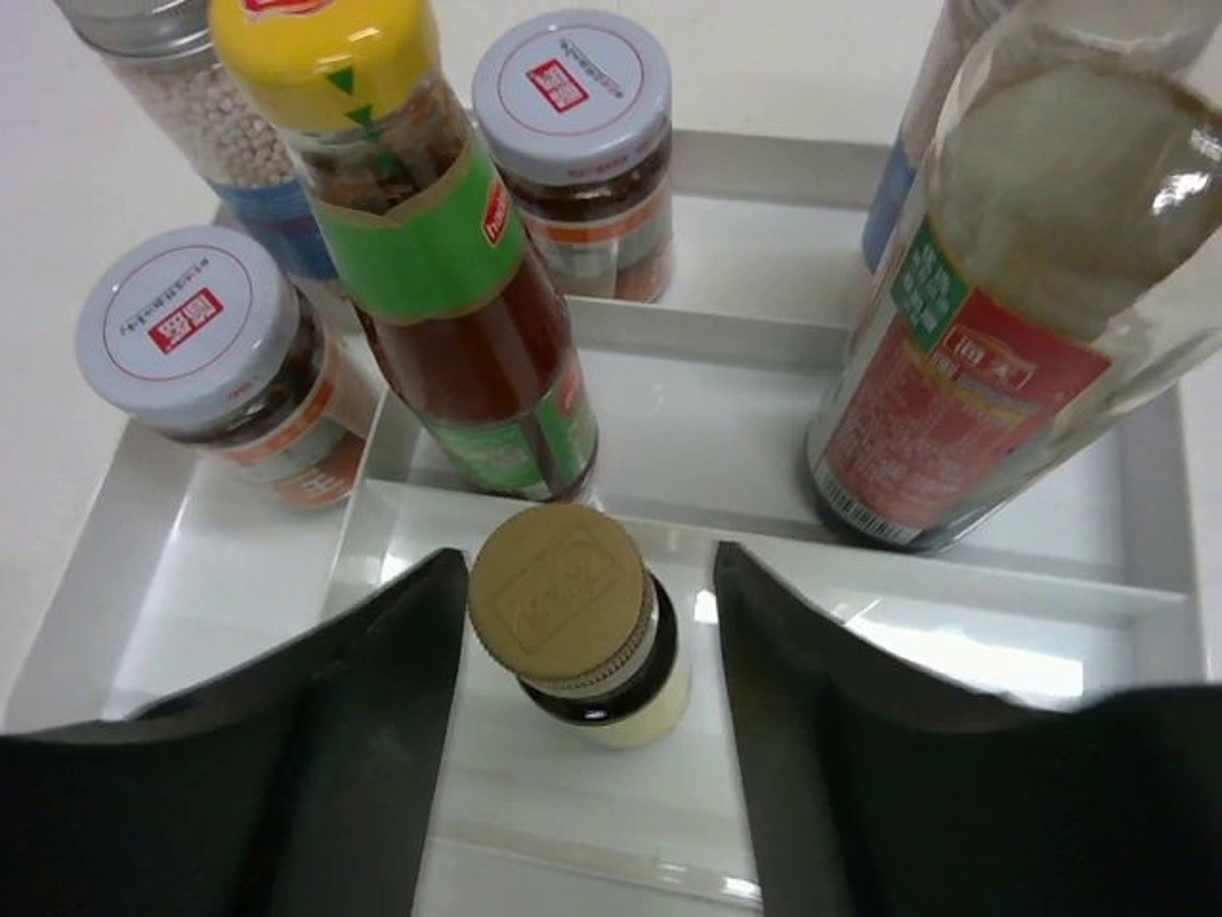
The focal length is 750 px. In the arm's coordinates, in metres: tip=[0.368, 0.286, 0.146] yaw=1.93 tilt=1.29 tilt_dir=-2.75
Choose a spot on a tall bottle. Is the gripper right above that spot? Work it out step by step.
Tall bottle: at (464, 316)
Where the gripper would land: (589, 562)
Offset right in the image ~ -0.026 m
Offset up in the image ~ 0.051 m
Image right, in the arm's axes = (cos(yaw), sin(yaw)) = (cos(1.93), sin(1.93)) = (-0.352, 0.936)
Image up, in the arm's axes = (-sin(yaw), cos(yaw)) = (-0.936, -0.352)
Move = offset right * image right + offset up * image up = -0.026 * (-0.352, 0.936) + 0.051 * (-0.936, -0.352) = (-0.039, -0.042) m
Target = tip + move = (0.368, 0.286) + (-0.039, -0.042) = (0.329, 0.244) m
Length of the move = sqrt((-0.039)**2 + (-0.042)**2) = 0.057 m
Lined up (within 0.02 m)? 0.057 >= 0.02, so no
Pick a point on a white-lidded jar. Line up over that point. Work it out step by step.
White-lidded jar: at (201, 342)
Where the gripper would land: (589, 562)
Offset right in the image ~ -0.112 m
Offset up in the image ~ 0.073 m
Image right, in the arm's axes = (cos(yaw), sin(yaw)) = (cos(1.93), sin(1.93)) = (-0.352, 0.936)
Image up, in the arm's axes = (-sin(yaw), cos(yaw)) = (-0.936, -0.352)
Move = offset right * image right + offset up * image up = -0.112 * (-0.352, 0.936) + 0.073 * (-0.936, -0.352) = (-0.029, -0.131) m
Target = tip + move = (0.368, 0.286) + (-0.029, -0.131) = (0.339, 0.155) m
Length of the move = sqrt((-0.029)**2 + (-0.131)**2) = 0.134 m
Lined up already (within 0.02 m)? 0.134 >= 0.02, so no
